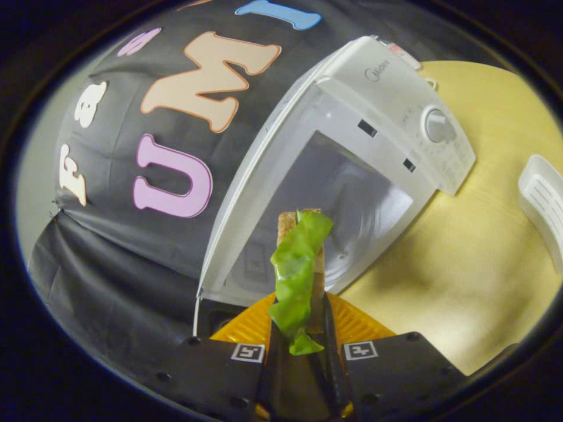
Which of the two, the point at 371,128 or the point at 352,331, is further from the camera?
the point at 371,128

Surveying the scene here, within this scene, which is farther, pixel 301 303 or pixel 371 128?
pixel 371 128

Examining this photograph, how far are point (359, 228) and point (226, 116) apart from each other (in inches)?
18.32

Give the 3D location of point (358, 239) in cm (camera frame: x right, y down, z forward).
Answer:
(12.5, 5.2, 28.1)

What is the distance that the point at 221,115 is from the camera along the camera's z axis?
0.436 m

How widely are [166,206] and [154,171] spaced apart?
0.484ft

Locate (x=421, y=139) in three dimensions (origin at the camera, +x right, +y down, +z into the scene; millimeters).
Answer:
(137, -83, 132)

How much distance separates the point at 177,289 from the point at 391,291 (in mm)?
835

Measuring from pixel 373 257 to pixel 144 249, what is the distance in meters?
0.877

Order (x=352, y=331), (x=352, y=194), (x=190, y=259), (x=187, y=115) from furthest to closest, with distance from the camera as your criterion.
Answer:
1. (x=190, y=259)
2. (x=187, y=115)
3. (x=352, y=194)
4. (x=352, y=331)

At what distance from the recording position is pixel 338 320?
0.087m

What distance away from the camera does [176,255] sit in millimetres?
698

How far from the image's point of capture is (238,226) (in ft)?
0.622

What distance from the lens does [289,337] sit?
84mm

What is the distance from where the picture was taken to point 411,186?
0.198 metres

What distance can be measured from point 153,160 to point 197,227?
31.9cm

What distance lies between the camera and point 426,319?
14.7 cm

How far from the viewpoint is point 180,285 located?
712 millimetres

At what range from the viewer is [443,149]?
135 mm

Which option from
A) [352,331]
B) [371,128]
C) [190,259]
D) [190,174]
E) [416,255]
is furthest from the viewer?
[190,259]

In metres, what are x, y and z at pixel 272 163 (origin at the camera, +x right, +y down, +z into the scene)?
(-0.008, -0.047, 0.158)

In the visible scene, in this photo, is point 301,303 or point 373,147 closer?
point 301,303

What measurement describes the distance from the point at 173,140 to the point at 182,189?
0.186 meters
